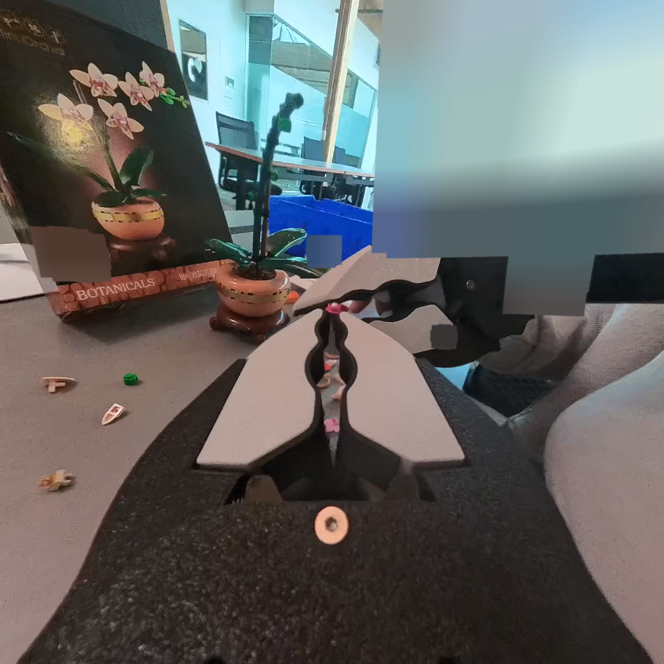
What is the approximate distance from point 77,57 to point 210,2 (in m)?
5.843

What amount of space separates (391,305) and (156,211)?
28.6 cm

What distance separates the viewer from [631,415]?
16.3 cm

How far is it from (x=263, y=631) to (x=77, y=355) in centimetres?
31.2

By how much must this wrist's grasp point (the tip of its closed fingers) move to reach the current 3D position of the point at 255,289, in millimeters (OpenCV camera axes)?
(-78, -34, 141)

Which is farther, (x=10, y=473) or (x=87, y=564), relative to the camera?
(x=10, y=473)

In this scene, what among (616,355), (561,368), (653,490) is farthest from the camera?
(561,368)

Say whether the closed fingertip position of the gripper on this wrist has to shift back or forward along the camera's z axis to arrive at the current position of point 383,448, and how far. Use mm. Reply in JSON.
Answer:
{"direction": "back", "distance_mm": 78}

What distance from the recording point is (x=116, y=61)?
27.9cm

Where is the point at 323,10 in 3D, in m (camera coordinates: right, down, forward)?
(-0.127, -5.036, 4.365)

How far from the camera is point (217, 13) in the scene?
13.134ft

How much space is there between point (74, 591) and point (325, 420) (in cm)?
20.7

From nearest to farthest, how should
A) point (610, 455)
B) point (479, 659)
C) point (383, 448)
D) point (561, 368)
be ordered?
1. point (479, 659)
2. point (383, 448)
3. point (610, 455)
4. point (561, 368)

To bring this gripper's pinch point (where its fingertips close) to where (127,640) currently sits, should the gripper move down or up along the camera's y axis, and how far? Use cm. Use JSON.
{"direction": "down", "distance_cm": 5.1}

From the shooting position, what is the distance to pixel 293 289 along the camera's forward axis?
472 mm

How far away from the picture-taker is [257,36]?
4357 mm

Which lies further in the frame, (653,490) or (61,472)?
(61,472)

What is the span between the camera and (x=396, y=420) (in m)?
0.073

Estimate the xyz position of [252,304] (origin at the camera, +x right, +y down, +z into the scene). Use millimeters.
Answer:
(-83, -29, 292)

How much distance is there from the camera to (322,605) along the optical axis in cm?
4.1

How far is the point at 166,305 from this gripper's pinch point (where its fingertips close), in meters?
0.295

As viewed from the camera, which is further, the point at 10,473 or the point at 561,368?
the point at 561,368

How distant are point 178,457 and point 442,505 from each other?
0.059 m

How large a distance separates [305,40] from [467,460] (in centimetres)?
643.1

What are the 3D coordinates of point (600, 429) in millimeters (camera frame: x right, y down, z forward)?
(167, 61, 174)

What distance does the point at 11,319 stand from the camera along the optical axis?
10.90 inches

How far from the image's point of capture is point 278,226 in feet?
1.920
